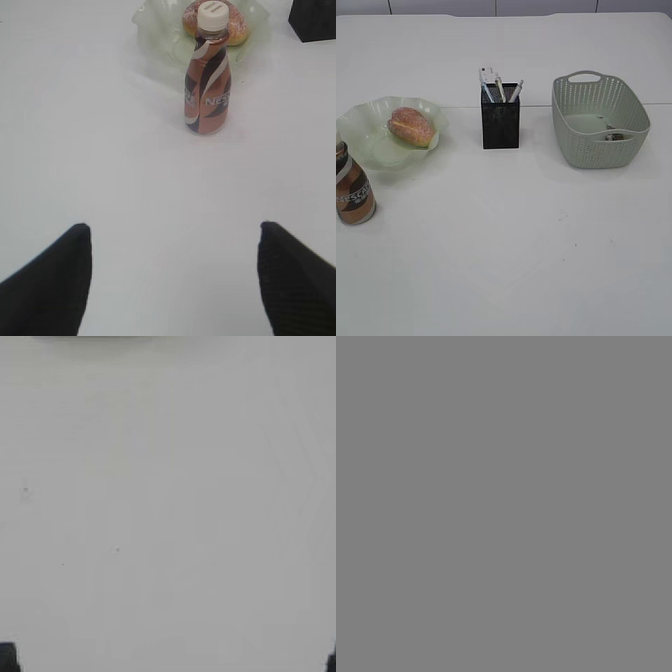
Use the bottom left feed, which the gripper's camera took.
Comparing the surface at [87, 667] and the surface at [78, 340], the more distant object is the surface at [78, 340].
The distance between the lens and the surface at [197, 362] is 0.51 m.
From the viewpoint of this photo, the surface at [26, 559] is 0.40 m away.
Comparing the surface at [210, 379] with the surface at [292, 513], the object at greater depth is the surface at [210, 379].
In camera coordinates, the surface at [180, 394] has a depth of 0.49 m.
